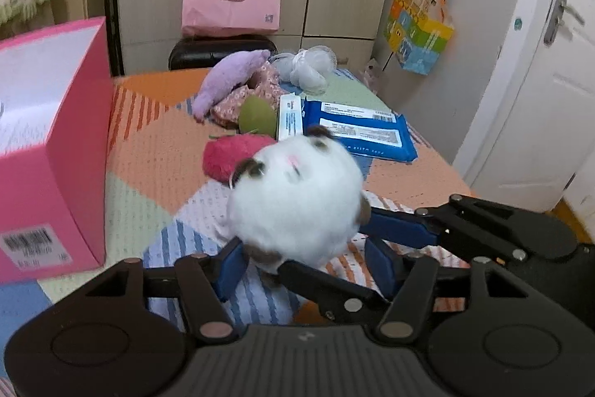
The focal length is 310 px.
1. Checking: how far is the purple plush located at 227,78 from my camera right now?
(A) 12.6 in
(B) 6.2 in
(A) 12.6 in
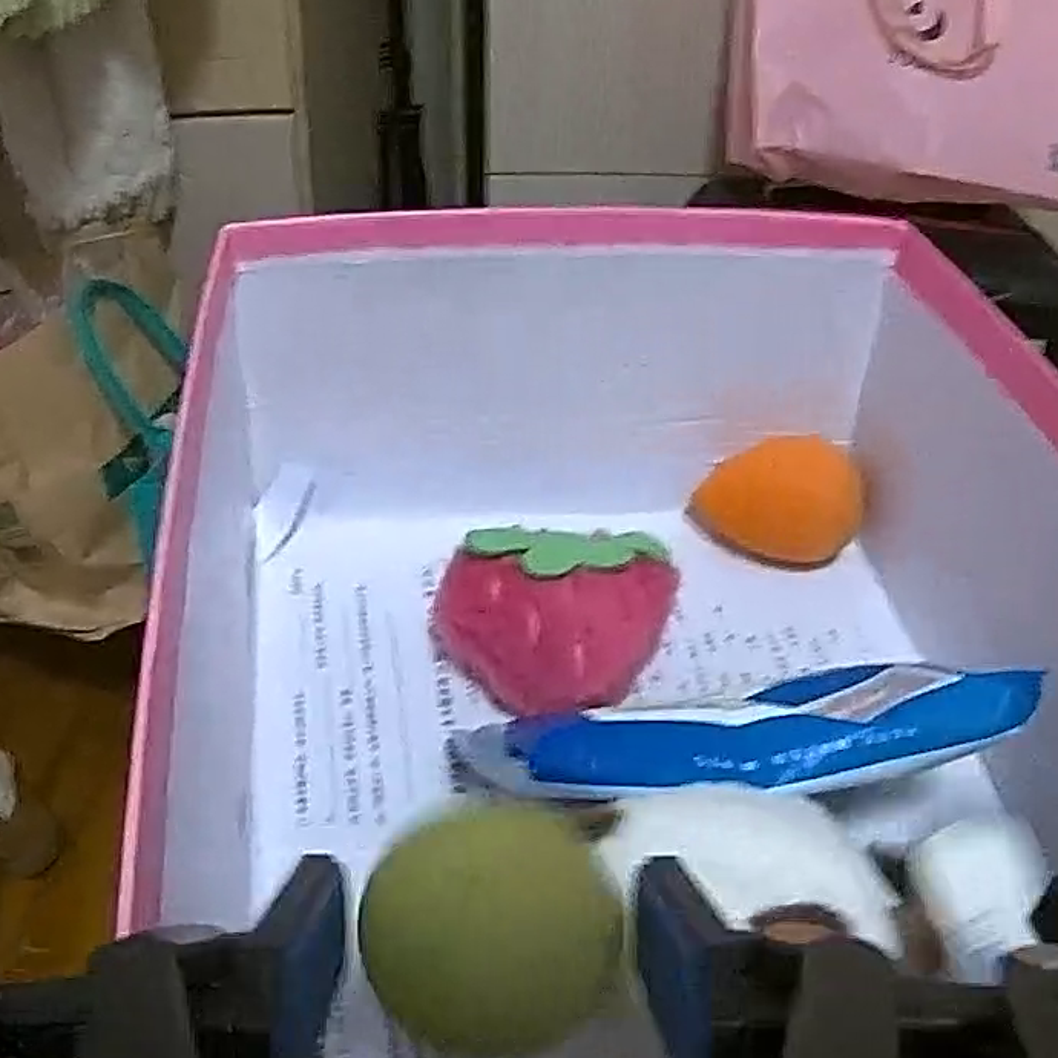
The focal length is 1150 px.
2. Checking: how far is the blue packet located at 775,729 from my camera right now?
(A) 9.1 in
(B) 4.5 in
(A) 9.1 in
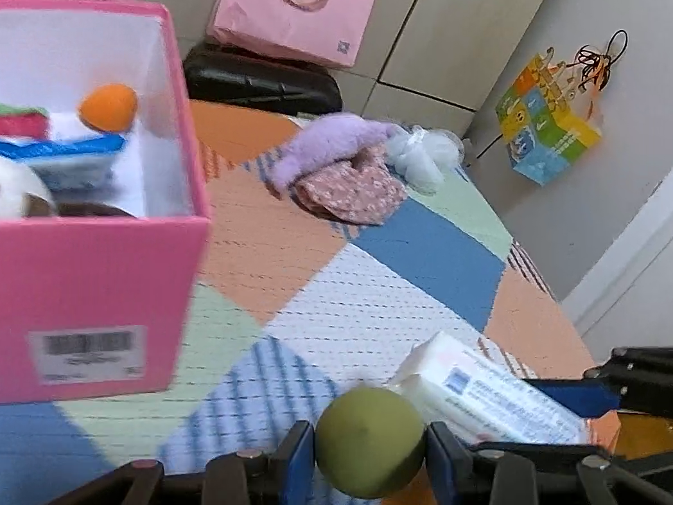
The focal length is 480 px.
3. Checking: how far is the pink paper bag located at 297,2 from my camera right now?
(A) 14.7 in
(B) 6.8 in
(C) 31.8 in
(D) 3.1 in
(C) 31.8 in
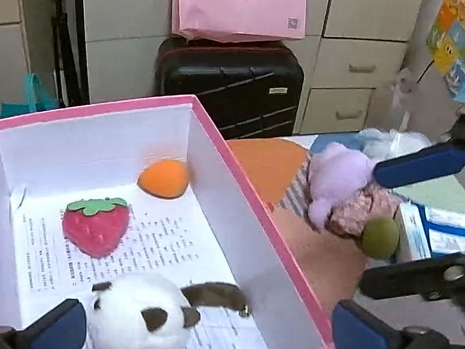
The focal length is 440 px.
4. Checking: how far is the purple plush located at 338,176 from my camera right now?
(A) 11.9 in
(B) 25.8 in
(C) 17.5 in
(C) 17.5 in
